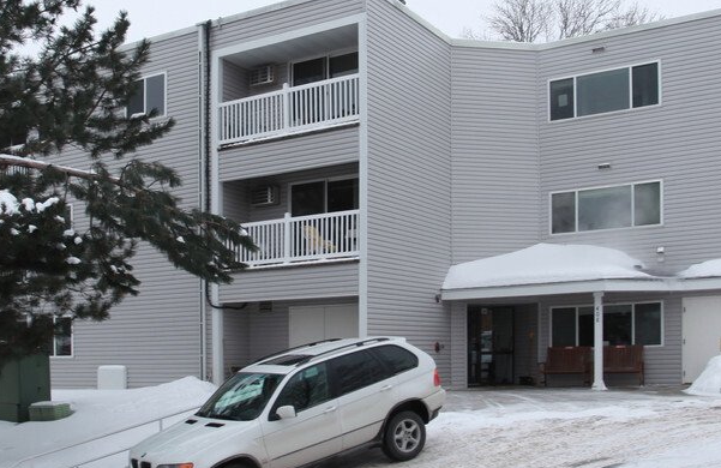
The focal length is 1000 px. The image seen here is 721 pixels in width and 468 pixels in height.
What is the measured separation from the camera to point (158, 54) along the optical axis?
78.2 ft

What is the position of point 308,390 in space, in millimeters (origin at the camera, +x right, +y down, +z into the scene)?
(-599, 1815, 11856)

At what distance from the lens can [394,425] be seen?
12.4 metres

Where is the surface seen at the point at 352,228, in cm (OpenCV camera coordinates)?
(-17, -12, 2036)

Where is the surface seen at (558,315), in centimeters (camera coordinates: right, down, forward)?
(442, 179, 2248)

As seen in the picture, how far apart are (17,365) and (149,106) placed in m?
9.28

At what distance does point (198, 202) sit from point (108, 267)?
8.86 meters

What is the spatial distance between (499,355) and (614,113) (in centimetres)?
610

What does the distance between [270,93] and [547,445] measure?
37.7ft

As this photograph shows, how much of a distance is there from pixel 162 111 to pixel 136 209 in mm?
10885

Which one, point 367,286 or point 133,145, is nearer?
point 133,145

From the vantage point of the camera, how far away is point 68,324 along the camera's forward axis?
1386cm

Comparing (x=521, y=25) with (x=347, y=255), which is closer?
(x=347, y=255)

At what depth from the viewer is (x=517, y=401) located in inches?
683

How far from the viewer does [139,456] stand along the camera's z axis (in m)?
11.4

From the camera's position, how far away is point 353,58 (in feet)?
74.1

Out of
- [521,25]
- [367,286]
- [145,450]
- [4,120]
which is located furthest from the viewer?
[521,25]

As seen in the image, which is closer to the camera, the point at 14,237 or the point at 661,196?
the point at 14,237

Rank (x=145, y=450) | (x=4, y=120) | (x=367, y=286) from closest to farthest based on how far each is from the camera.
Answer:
(x=145, y=450) < (x=4, y=120) < (x=367, y=286)

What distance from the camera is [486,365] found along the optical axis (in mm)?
23090

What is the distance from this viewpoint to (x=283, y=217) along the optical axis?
22.1m

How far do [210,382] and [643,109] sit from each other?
11099 millimetres

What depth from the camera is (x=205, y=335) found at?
22603mm
